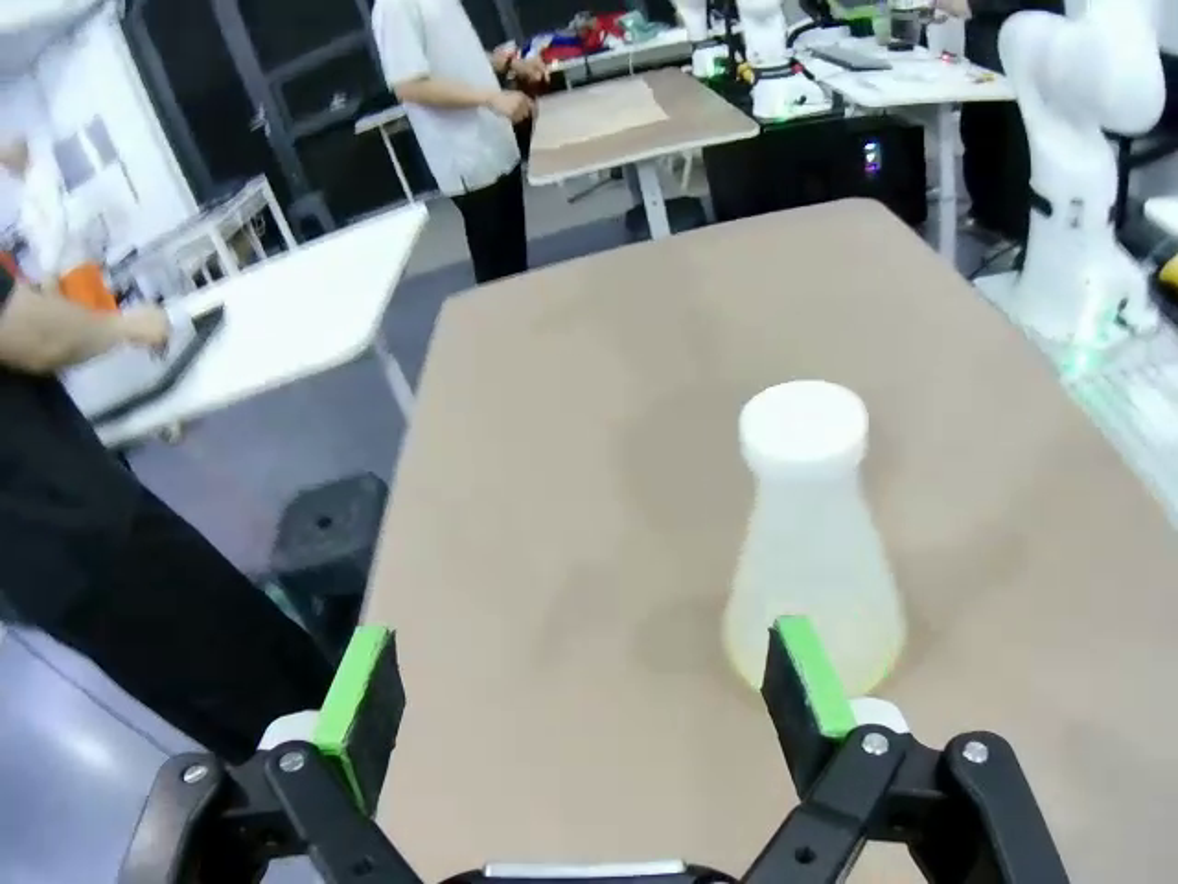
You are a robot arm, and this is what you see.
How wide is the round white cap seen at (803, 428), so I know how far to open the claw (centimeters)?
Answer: 5
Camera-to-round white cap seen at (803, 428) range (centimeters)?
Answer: 26
